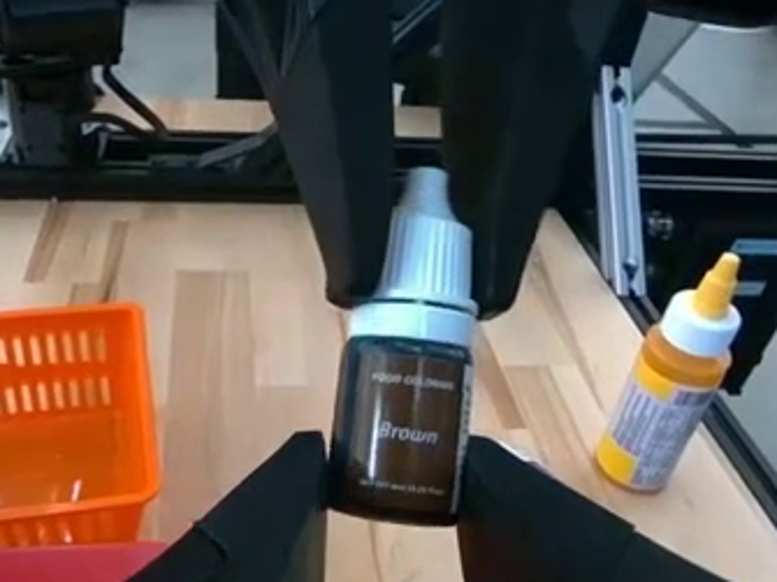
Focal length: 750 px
farther object (the small brown bottle at pixel column 400, row 430 | the orange basket) ... the orange basket
the yellow-capped bottle at pixel column 683, row 360 width, estimated ... 33 millimetres
the small brown bottle at pixel column 400, row 430 long side ... 50 millimetres
gripper opening for the small brown bottle at pixel column 400, row 430 ... 16 millimetres
distance from camera to the yellow-capped bottle at pixel column 683, row 360 ... 303 millimetres
